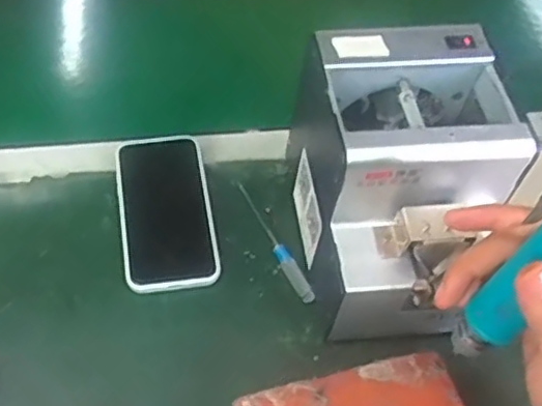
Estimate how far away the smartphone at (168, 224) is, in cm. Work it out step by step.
Opposite edges: (156, 138), (175, 290)
Actual size across the view ≈ 12.7 cm
Apparent size = √((175 - 156)² + (290 - 138)²) = 153 px
Focal length ≈ 660 px
Depth = focal length × actual size / apparent size = 660 × 12.7 / 153 = 54.8 cm
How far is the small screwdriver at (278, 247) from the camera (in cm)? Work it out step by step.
Opposite edges: (237, 181), (311, 302)
Actual size across the view ≈ 11.6 cm
Apparent size = √((311 - 237)² + (302 - 181)²) = 142 px
Depth = focal length × actual size / apparent size = 660 × 11.6 / 142 = 53.9 cm
